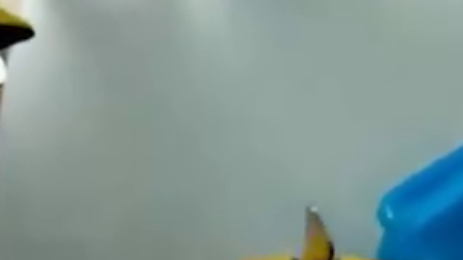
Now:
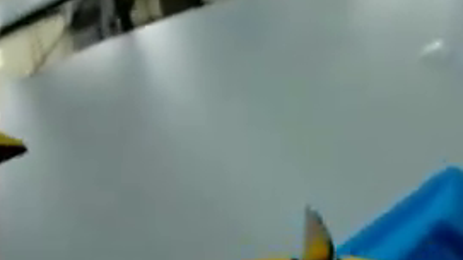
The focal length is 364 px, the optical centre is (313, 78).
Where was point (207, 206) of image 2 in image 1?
[237, 123]
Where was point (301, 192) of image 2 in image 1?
[346, 119]
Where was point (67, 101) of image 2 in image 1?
[93, 6]
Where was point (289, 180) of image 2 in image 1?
[333, 104]
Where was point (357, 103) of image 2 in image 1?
[412, 32]
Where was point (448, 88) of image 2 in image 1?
out of view
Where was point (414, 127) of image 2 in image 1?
out of view
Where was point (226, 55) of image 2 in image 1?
out of view
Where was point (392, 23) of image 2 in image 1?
out of view
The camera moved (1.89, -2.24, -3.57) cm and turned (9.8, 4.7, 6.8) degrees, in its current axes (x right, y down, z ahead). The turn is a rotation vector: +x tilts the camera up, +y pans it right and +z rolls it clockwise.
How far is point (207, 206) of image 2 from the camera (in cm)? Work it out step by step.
Same point in image 1: (237, 123)
Lens distortion: too large to triangulate
Depth: about 28.9 cm
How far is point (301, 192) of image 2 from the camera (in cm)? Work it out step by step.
Same point in image 1: (346, 119)
Lens distortion: small
With the camera's turn undone = (346, 119) rotated by (-9.8, -4.7, -6.8) degrees = (325, 181)
Disparity in x = 325 - 301 = 24 px
Pixels from centre = 325 - 313 = 12 px
Depth = (focal length * move right - pixels from centre * move ahead) / disparity = (364 * 1.89 - 12 * (-3.57)) / 24 = (687.96 - (-42.84)) / 24 = 730.8 / 24 = 30.4 cm
